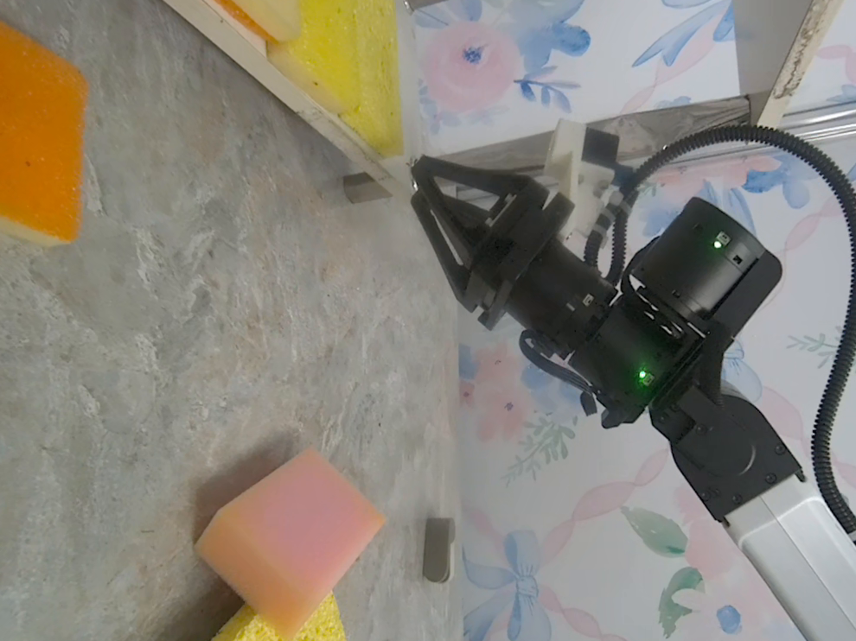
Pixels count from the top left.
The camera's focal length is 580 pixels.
Using top-left origin pixel coordinates, which of the coarse yellow sponge at <374, 119> or the pink sponge at <288, 537> has the maximum vertical coordinate? the pink sponge
Would turning the camera left reduce the error in centring the pink sponge at <288, 537>? yes
